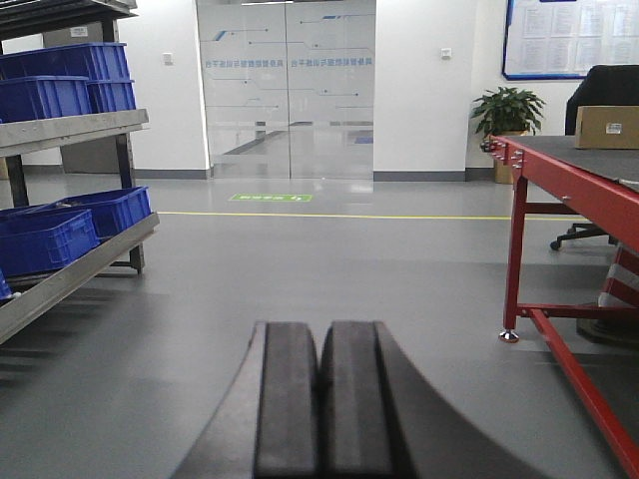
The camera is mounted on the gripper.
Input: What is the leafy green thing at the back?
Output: A potted plant
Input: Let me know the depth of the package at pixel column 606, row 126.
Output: About 1.83 m
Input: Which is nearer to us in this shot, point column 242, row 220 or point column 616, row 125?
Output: Point column 616, row 125
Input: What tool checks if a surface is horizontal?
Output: A spirit level
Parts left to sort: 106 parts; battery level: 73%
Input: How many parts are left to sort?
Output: 106 parts
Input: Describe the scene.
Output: This is a clean indoor work area with a smooth grey floor and a glass partition at the back. Blue containers sit on shelving to the left, and a red-framed table stands on the right. Dark gripper fingers are visible at the bottom centre.
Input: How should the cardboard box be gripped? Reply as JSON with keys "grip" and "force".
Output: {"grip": "opposite sides, keeping it level", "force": "gentle, to avoid crushing the cardboard"}
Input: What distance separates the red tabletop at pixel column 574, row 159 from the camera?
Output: About 1.59 m
